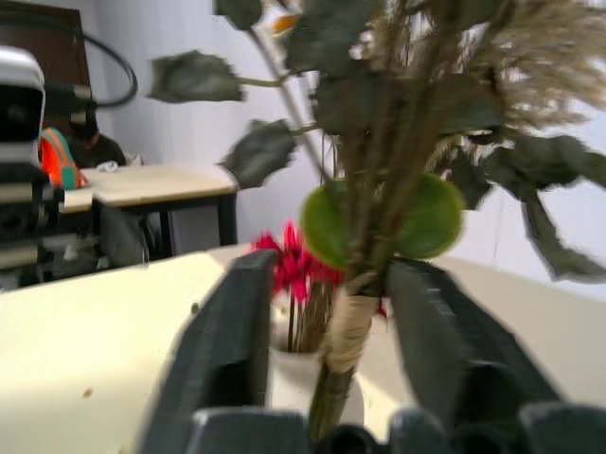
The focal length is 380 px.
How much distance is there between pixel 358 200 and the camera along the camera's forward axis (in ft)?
0.33

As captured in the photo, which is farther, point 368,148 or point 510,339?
point 368,148

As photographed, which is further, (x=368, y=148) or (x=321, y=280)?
(x=321, y=280)

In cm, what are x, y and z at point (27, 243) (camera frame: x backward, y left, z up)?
(-19.0, 14.0, -0.9)

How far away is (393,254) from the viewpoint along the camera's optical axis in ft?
0.34

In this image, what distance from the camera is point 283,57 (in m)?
0.11

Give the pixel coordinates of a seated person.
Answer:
(89, 142)

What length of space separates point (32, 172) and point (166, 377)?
0.18m

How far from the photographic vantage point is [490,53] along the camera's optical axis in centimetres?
9.2

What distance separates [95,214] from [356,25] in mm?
180

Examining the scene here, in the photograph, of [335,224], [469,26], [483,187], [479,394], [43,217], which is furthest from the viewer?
[43,217]

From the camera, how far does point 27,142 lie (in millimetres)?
196

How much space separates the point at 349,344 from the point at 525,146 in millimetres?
82

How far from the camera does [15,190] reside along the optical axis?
0.18 meters

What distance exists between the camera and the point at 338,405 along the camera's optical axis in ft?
0.43

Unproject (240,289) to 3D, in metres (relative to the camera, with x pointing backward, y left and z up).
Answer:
(-0.075, 0.012, -0.013)

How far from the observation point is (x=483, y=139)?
0.11 metres

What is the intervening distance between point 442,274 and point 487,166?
0.186ft
